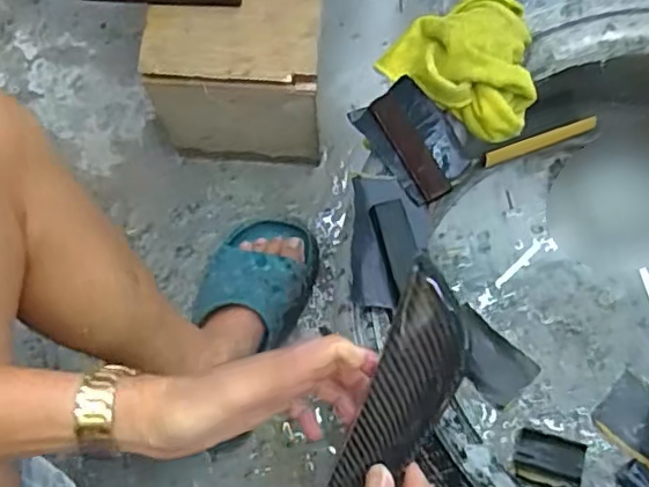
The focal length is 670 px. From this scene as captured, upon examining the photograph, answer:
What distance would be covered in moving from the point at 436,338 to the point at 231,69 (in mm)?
416

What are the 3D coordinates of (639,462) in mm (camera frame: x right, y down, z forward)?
(340, 236, 703)

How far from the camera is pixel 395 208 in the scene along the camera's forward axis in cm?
55.4

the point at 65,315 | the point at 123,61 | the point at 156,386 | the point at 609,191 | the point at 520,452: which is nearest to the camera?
the point at 156,386

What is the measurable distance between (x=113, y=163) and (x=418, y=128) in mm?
439

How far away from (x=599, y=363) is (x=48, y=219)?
59.6 cm

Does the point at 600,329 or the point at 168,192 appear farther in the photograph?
the point at 168,192

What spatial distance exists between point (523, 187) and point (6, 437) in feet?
2.071

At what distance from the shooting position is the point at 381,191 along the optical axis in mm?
568

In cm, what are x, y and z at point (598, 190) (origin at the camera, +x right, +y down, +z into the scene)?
(33.5, -6.5, 80.6)

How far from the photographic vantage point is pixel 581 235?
791 mm

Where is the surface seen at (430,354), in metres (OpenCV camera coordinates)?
(0.059, 0.061, 0.366)

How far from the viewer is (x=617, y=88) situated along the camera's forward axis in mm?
790

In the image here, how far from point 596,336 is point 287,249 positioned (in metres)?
0.368

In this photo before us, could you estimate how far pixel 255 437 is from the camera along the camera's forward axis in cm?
73.2

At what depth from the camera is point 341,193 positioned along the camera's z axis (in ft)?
2.697

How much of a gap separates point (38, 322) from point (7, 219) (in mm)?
106

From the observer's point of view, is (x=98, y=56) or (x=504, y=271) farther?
(x=98, y=56)

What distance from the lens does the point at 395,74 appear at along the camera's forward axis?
622 mm

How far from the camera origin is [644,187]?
0.803 m

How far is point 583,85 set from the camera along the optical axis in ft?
2.603

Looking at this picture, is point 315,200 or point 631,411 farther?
point 315,200

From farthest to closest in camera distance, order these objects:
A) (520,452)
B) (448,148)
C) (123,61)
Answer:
(123,61), (520,452), (448,148)
